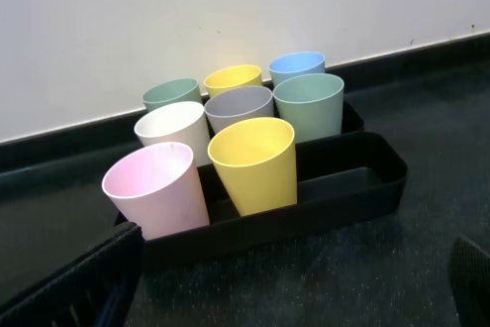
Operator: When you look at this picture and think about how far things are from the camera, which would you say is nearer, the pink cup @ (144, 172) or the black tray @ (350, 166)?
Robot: pink cup
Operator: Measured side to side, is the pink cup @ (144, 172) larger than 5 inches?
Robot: No
